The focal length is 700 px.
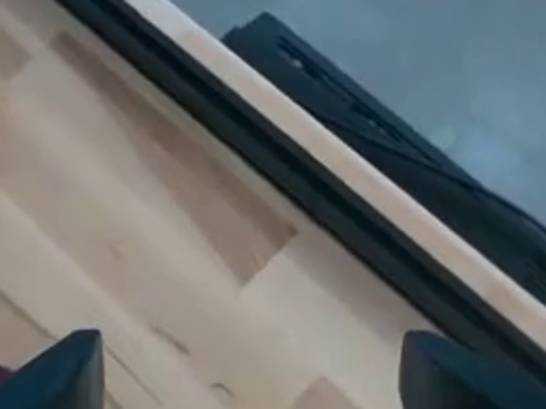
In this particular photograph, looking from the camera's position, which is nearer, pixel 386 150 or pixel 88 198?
pixel 88 198

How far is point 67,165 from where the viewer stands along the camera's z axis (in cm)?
35.8

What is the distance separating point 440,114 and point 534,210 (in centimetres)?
23.6

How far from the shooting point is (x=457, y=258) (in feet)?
1.11

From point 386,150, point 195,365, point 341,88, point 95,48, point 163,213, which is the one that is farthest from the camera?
point 341,88

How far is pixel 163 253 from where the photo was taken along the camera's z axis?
0.34 metres

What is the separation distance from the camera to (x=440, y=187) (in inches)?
27.96

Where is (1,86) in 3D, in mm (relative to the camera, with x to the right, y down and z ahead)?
(-149, -65, 371)

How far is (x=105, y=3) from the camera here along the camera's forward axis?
1.231ft

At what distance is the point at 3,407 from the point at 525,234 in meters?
0.69

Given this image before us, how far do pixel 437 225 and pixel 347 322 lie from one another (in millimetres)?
65

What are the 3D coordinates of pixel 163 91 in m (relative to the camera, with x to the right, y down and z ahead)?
(-0.059, -0.060, 0.371)

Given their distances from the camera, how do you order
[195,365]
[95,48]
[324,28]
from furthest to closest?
1. [324,28]
2. [95,48]
3. [195,365]

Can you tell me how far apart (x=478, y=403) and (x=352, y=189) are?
0.857 ft

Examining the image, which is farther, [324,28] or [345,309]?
[324,28]

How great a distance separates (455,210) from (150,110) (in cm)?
42.0

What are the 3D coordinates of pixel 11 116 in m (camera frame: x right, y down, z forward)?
(-0.141, -0.047, 0.366)

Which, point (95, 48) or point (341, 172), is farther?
point (95, 48)

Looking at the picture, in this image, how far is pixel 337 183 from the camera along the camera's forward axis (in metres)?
0.34

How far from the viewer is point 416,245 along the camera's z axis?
0.34 m

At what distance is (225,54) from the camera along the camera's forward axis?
0.38 m

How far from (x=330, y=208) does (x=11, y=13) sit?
0.21 m

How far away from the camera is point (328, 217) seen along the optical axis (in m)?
0.34
